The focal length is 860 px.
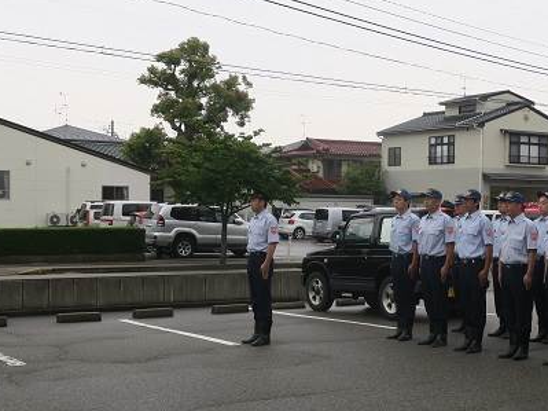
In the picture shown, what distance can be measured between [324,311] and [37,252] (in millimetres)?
14202

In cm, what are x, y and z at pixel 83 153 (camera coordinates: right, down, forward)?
(-839, -230, 3959)

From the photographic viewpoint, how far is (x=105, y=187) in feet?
131

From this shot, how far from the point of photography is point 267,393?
7609 mm

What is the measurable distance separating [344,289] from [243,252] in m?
15.9

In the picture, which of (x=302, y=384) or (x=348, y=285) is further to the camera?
(x=348, y=285)

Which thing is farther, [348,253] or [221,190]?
[221,190]

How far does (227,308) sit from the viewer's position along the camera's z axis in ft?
48.0

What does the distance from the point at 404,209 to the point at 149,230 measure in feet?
62.9

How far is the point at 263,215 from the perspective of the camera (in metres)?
10.7

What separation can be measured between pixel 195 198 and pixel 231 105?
17.3m

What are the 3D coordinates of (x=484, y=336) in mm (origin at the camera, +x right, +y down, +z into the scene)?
(2807, 1748, 11312)

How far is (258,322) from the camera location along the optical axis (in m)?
10.6

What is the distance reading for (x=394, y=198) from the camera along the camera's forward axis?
1086 centimetres

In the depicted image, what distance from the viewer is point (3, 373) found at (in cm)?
891

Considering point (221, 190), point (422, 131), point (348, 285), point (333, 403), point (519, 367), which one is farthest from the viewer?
point (422, 131)

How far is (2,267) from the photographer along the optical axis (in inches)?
970

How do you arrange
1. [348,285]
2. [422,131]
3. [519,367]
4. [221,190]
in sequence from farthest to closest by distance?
1. [422,131]
2. [221,190]
3. [348,285]
4. [519,367]

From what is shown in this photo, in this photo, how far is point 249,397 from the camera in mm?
7457

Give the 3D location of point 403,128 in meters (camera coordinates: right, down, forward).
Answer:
(7.96, -4.75, 52.89)

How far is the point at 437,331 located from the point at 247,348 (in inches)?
90.2

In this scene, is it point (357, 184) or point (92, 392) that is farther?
point (357, 184)

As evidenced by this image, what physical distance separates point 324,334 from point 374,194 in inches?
1626
